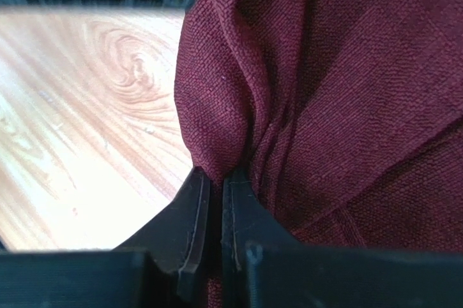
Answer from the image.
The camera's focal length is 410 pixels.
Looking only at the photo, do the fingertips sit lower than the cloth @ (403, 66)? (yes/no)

yes

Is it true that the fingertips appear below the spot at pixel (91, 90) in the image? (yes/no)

yes

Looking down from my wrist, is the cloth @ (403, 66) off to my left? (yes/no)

no

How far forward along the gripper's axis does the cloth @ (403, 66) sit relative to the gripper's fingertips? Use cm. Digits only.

0.6

